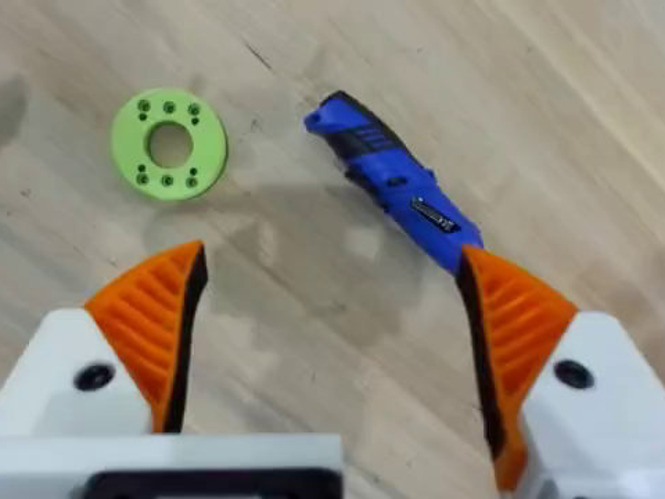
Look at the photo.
Operator: How far does the green disc near <169, 146> lie from the point of view of this shot in millimetres?
Robot: Approx. 415 mm
Operator: what depth is point <286, 423> at
Use millimetres.
Robot: Approx. 468 mm
Operator: Could you figure out which of point <647, 197> and point <79, 43> is farther away?
Robot: Point <647, 197>
Operator: Estimate the distance from the camera to point <262, 384>. Use millimetres.
Robot: Approx. 459 mm
Operator: From where the camera sits, does point <244, 320> lie nearer than point <624, 233>? (Y/N)
Robot: Y
Operator: How much distance lies between the green disc near <169, 146> and point <647, 197>, point to point in millimetres?
Robot: Approx. 472 mm
